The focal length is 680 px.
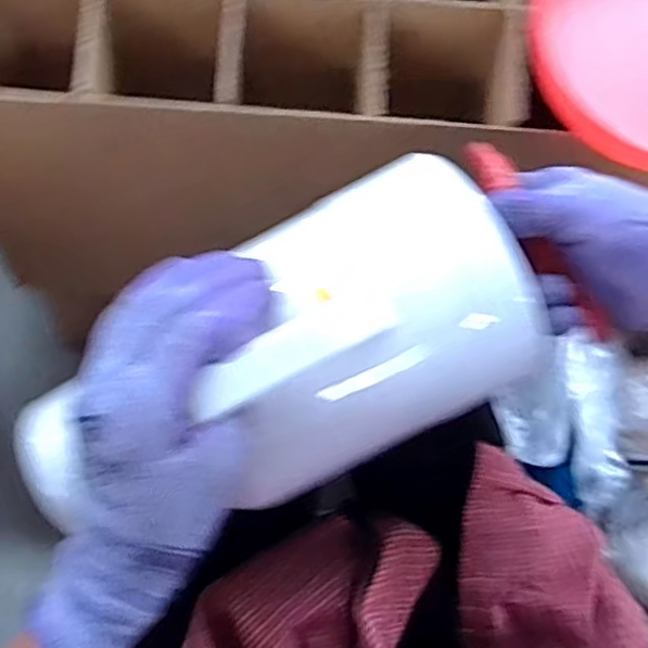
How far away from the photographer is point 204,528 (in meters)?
0.268

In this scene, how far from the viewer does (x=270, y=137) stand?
0.544 metres

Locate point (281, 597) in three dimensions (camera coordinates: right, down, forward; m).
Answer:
(-0.027, 0.162, 0.401)

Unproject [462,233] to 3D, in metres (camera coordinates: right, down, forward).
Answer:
(0.060, -0.040, 0.306)

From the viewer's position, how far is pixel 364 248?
309 mm

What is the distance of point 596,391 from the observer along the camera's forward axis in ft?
1.903

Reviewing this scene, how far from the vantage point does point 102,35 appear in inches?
21.08

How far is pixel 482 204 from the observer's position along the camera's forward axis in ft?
1.009

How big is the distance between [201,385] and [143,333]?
0.099 feet

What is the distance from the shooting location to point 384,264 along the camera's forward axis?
0.306 m

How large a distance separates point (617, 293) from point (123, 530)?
256 mm

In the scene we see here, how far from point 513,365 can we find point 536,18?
340 mm

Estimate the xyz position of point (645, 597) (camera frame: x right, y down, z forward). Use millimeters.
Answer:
(277, 239, 616)

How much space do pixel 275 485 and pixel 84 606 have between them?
106mm

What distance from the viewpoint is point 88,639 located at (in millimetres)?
256

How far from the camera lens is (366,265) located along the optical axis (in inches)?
12.05

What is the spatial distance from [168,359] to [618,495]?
448 millimetres
